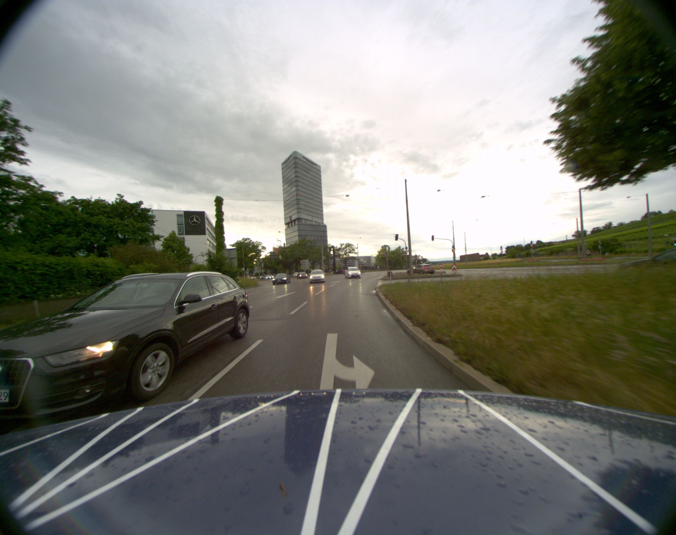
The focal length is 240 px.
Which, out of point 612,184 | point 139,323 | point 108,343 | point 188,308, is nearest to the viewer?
point 108,343

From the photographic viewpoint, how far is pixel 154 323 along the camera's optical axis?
3.21 m

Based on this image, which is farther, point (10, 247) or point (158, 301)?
point (10, 247)

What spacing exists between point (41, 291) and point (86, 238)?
20619 mm

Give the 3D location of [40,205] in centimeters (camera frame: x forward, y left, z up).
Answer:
(1217, 1535, 328)

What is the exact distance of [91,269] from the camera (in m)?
14.6

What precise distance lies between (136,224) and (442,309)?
3816 centimetres

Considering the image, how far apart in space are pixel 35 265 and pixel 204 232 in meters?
69.8

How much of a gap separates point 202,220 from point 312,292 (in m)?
72.8

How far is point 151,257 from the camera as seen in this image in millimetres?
22343

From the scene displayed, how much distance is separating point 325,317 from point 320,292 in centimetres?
808

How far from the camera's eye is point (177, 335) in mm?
3409

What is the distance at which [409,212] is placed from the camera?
29.1 m

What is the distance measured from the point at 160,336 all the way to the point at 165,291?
1.10 metres

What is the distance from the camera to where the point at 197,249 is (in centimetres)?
7298

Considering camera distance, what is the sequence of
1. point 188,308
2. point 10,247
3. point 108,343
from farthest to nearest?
point 10,247
point 188,308
point 108,343

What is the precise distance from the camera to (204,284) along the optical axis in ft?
15.2

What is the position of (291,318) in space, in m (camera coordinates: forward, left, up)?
(8.25, 1.64, -1.66)

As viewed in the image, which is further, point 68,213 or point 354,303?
point 68,213

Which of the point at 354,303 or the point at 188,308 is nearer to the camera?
the point at 188,308

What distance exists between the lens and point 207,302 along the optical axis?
4457 mm

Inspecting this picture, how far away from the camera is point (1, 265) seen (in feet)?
31.7

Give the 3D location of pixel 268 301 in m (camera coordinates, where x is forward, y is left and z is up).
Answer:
(12.95, 3.86, -1.68)
